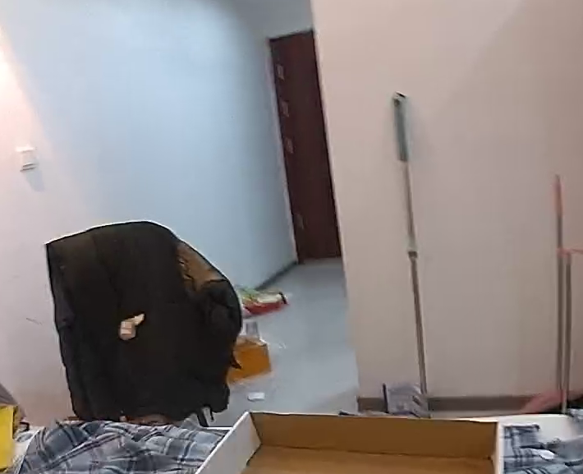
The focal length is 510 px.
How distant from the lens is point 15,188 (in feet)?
6.38

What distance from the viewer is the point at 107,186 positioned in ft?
8.25

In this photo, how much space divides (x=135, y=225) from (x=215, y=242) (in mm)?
1881

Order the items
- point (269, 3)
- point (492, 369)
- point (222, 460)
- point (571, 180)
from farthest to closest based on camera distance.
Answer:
point (269, 3) → point (492, 369) → point (571, 180) → point (222, 460)

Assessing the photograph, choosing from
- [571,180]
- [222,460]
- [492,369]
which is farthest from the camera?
[492,369]

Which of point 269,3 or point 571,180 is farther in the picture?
point 269,3

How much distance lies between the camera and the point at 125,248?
1.59 metres

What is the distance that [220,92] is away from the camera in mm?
3745

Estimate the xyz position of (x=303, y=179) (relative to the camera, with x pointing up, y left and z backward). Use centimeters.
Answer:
(53.5, -10.1, -468.0)

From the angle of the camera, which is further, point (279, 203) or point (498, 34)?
point (279, 203)

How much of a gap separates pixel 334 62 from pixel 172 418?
1366mm

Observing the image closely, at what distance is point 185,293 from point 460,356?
3.277ft

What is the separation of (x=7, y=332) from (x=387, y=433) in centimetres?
189.3

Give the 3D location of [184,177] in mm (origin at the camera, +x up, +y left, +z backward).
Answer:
(400, 692, -3225)

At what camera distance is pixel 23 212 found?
6.492ft

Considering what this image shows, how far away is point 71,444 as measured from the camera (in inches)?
20.60

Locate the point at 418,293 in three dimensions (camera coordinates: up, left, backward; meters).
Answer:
(-0.197, -0.452, -1.758)

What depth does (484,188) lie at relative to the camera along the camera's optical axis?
161.4 centimetres

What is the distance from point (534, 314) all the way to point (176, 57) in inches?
106.66

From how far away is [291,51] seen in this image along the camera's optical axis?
451.2 cm

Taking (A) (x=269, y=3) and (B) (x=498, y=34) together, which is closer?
(B) (x=498, y=34)

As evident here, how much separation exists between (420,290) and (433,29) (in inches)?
36.79

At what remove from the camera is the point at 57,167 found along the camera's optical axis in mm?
2191
